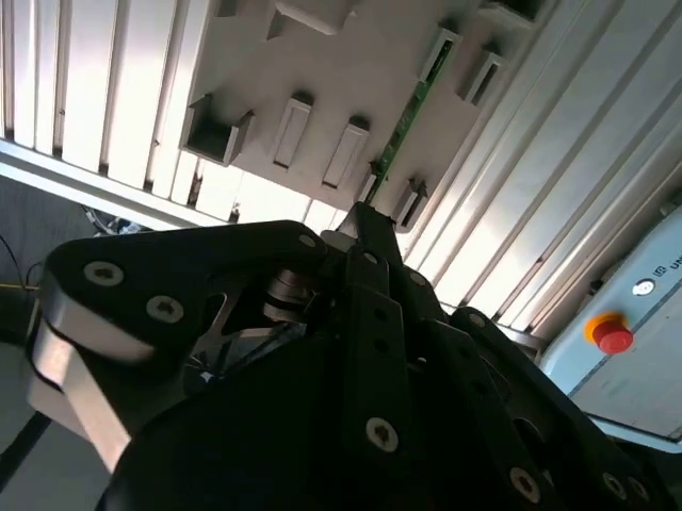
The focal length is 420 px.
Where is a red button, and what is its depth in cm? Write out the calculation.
Location: (612, 335)
Opposite edges: (600, 324), (625, 349)
Size in pixels = sqrt((625 - 600)**2 + (349 - 324)**2) = 35 px
Physical size ~ 3.0 cm
Depth = focal length * physical size / size in pixels = 420 * 3.0 / 35 = 36.0 cm
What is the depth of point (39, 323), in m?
0.08
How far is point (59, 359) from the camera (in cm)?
7.5
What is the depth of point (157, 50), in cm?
31.4
